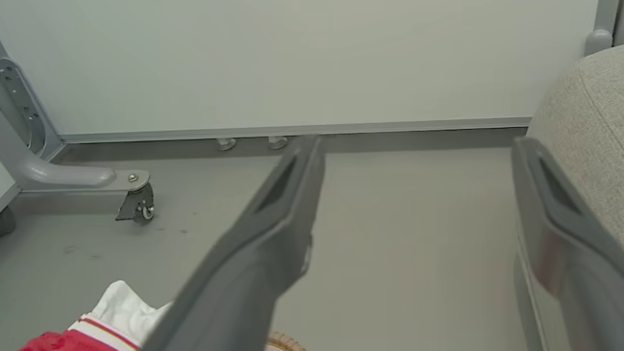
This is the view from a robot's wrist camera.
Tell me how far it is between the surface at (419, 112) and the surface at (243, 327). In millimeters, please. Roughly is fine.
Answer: Looks like 751 mm.
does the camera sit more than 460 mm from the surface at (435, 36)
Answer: yes
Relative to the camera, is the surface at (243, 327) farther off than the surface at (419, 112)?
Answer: no
